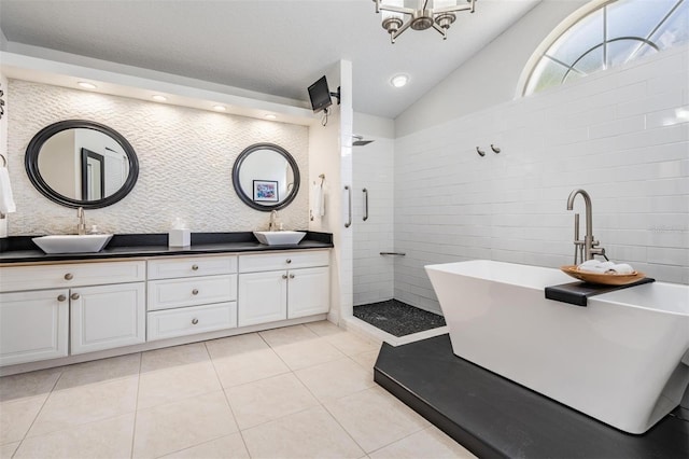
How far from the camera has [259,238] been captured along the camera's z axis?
3.48 metres

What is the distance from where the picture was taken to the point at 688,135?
6.68ft

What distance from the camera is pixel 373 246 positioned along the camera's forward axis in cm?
446

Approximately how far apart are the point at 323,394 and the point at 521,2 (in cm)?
359

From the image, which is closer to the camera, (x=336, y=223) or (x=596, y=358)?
(x=596, y=358)

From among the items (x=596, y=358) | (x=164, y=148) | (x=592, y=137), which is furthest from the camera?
(x=164, y=148)

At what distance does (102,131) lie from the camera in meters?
2.98

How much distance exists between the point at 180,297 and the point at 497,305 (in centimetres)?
249

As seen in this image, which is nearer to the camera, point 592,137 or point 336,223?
point 592,137

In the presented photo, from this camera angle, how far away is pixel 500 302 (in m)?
2.01

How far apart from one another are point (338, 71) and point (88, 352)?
3286 millimetres

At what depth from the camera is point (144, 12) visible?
8.39 ft

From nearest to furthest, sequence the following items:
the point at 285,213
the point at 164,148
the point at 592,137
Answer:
the point at 592,137
the point at 164,148
the point at 285,213

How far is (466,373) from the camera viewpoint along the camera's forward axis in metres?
2.17

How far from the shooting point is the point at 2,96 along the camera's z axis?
258 cm

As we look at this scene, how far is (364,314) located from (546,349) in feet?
7.52

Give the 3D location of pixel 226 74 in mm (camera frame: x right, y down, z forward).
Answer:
(-1210, -1586, 3354)

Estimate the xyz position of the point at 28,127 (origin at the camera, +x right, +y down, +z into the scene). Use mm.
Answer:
(-2639, -850, 2729)

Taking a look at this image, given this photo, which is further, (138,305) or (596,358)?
(138,305)

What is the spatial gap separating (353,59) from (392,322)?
2.80 m

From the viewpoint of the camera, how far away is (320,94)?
3.33 meters

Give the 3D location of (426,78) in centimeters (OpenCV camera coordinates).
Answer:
(95, -175, 378)

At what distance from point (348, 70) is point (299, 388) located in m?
2.94
